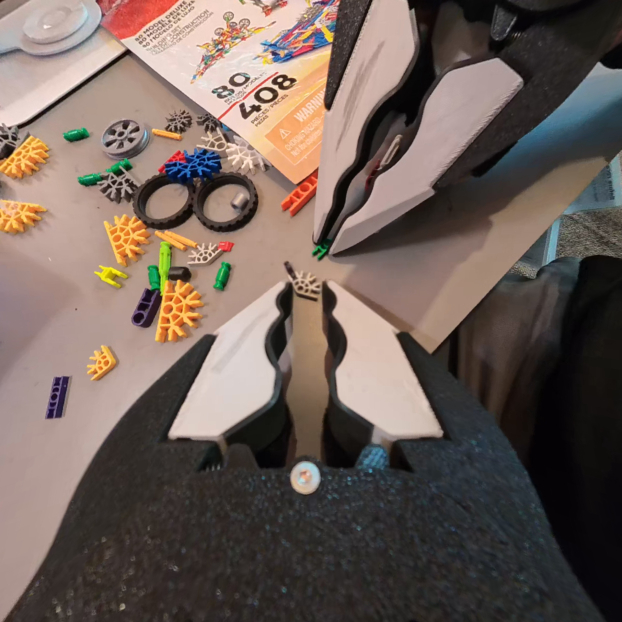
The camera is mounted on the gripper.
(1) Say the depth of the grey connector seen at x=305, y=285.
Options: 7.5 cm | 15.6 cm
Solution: 15.6 cm
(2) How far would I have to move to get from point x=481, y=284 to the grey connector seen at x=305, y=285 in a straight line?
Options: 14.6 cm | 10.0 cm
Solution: 10.0 cm
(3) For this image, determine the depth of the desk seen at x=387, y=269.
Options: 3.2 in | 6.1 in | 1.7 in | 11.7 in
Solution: 6.1 in
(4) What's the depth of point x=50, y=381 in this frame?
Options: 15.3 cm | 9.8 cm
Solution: 15.3 cm
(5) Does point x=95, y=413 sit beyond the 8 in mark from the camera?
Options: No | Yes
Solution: No
